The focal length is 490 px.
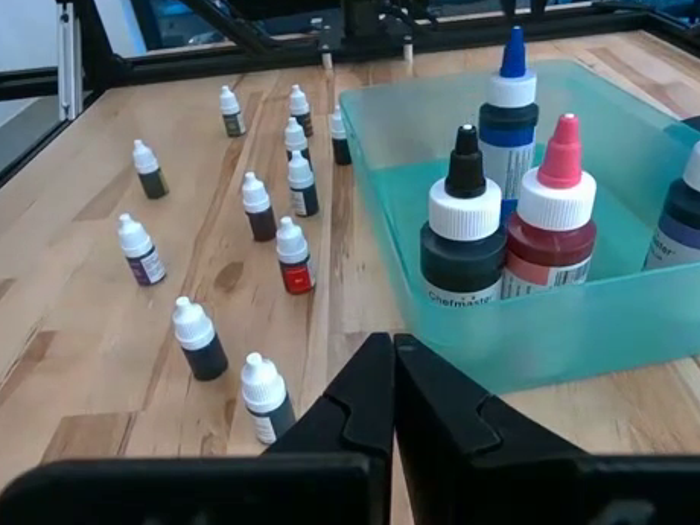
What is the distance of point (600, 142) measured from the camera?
14.18 inches

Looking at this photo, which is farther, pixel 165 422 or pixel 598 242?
pixel 598 242

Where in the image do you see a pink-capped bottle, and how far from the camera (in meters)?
(553, 212), 0.180 meters

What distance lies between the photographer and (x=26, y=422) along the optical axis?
24.1cm

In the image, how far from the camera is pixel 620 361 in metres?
0.222

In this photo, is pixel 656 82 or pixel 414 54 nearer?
pixel 656 82

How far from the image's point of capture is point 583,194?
176 mm

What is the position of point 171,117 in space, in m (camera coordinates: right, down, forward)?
(-0.203, -0.164, 0.563)

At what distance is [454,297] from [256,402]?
92 mm

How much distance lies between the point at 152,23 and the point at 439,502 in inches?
136.56

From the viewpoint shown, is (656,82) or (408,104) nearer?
(408,104)

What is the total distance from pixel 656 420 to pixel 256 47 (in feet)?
2.052

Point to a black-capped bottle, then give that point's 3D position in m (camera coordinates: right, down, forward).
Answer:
(463, 215), at (0.042, -0.017, 0.184)

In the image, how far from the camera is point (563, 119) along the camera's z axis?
178mm

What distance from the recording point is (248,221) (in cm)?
36.9

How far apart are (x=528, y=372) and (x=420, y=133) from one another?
23.5 centimetres

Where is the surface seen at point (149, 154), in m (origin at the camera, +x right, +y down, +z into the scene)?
(-0.160, -0.086, 0.394)

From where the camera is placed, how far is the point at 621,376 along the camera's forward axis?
0.227m

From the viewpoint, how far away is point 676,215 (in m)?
0.203
